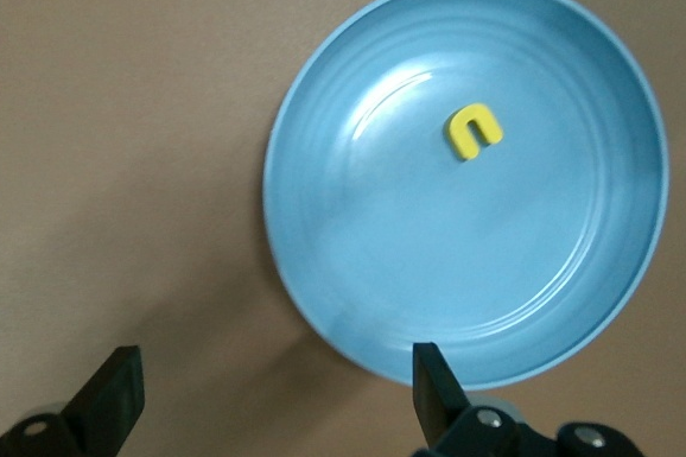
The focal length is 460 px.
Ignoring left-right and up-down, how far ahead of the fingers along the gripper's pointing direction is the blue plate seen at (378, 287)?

6.9 cm

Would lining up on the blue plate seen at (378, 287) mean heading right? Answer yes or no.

Yes

